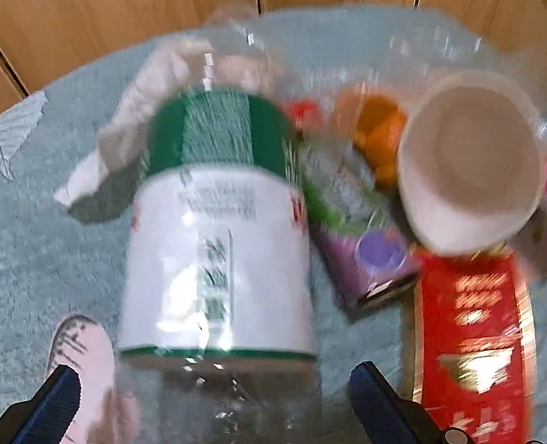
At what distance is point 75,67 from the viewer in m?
0.461

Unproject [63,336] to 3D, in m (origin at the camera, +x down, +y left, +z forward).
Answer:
(0.055, 0.104, 0.138)

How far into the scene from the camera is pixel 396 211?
16.4cm

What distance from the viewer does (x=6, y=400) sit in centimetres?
11.6

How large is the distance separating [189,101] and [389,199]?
0.348ft

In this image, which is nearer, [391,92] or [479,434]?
[479,434]

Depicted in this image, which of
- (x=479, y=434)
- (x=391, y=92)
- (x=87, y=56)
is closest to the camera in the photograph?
(x=479, y=434)

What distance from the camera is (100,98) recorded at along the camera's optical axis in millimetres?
237

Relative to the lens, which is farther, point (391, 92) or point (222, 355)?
point (391, 92)

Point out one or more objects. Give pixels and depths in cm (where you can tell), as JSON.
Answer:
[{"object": "purple box", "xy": [364, 249], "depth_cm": 14.0}, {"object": "red packet", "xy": [473, 341], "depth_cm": 13.1}, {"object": "clear plastic bottle", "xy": [220, 304]}, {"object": "white paper cup", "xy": [468, 161]}]

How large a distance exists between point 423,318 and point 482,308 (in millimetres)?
35

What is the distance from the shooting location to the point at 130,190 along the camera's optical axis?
0.600ft

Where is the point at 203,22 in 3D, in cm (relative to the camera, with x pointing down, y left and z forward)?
(-36.7, 10.7, 52.8)

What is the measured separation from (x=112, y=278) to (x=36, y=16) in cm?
48.5

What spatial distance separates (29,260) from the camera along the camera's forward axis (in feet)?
0.521

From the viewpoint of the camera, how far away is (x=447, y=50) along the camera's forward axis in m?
0.275

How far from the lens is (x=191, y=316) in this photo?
0.090 metres

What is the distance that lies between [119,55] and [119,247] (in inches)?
8.69
